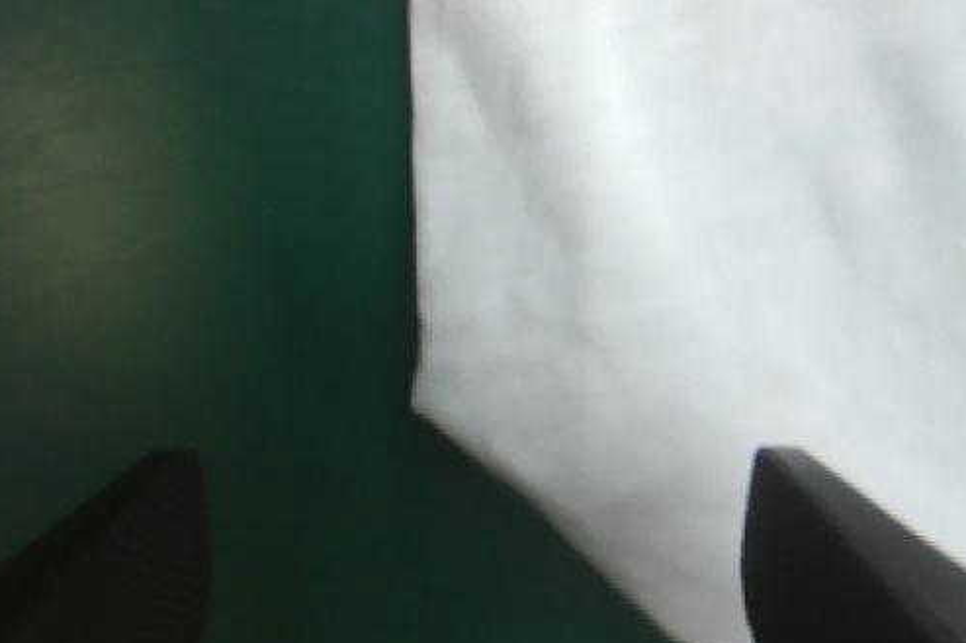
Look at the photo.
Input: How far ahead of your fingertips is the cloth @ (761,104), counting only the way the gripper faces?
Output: 0.037 m.
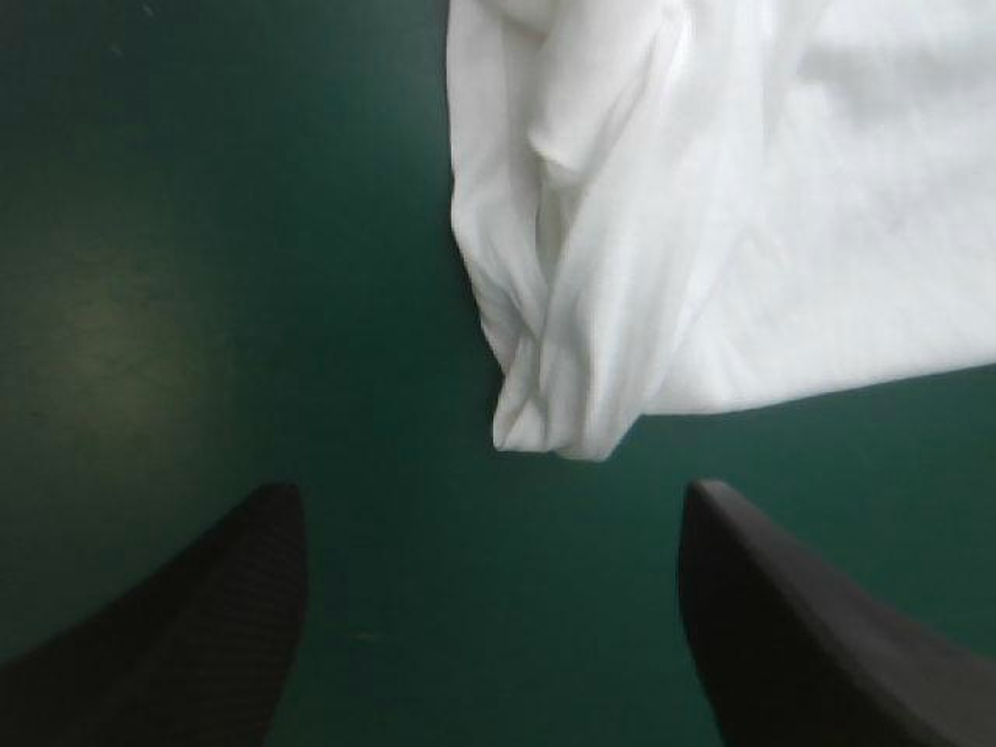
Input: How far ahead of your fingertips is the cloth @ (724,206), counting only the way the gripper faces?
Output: 0.097 m.
